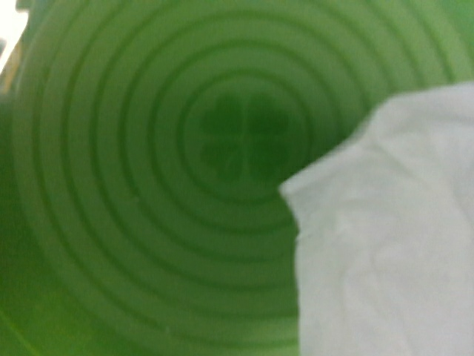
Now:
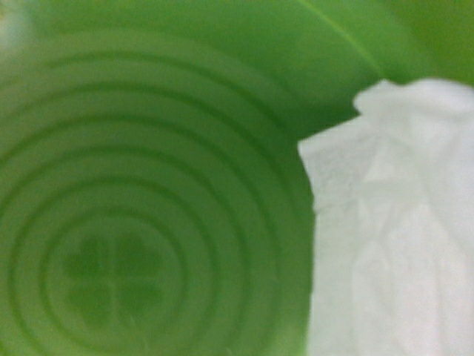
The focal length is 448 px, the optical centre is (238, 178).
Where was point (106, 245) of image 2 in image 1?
[239, 105]
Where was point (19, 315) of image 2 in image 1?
[158, 169]
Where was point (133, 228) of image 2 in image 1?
[265, 89]
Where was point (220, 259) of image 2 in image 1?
[345, 120]
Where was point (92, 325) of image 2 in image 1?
[224, 179]
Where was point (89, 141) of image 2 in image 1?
[227, 6]
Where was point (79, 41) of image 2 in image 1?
out of view
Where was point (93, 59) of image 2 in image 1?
out of view
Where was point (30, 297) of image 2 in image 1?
[168, 152]
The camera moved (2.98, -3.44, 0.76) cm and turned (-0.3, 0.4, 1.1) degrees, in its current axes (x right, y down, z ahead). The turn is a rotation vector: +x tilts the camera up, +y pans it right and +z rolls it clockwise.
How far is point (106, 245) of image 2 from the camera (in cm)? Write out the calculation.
In image 1: (239, 105)
Lens distortion: small
Without the rotation = (239, 105) rotated by (0.3, -0.4, -1.1) degrees = (234, 103)
Disparity in y = 103 - 245 = -142 px
Pixels from centre = 103 - 178 = -75 px
Depth = (focal length * move down - pixels from centre * move ahead) / disparity = (448 * (-3.44) - (-75) * 0.76) / (-142) = (-1541.12 - (-57)) / (-142) = -1484.12 / (-142) = 10.5 cm
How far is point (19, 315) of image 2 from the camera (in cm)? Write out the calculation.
In image 1: (158, 169)
Lens distortion: small
Without the rotation = (158, 169) rotated by (0.3, -0.4, -1.1) degrees = (155, 168)
Disparity in y = 168 - 315 = -147 px
Pixels from centre = 168 - 178 = -10 px
Depth = (focal length * move down - pixels from centre * move ahead) / disparity = (448 * (-3.44) - (-10) * 0.76) / (-147) = (-1541.12 - (-7.6)) / (-147) = -1533.52 / (-147) = 10.4 cm
